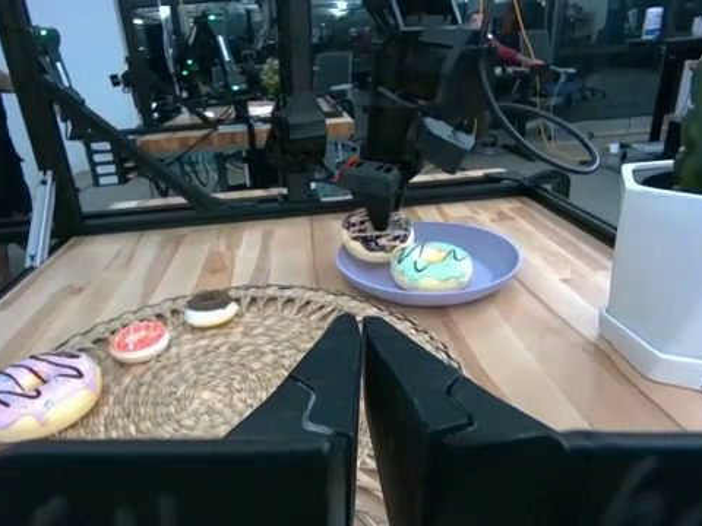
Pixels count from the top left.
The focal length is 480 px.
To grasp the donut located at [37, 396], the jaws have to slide left.
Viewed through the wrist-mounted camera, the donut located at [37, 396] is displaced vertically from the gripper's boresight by 143mm down.
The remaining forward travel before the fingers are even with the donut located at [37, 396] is 175mm.
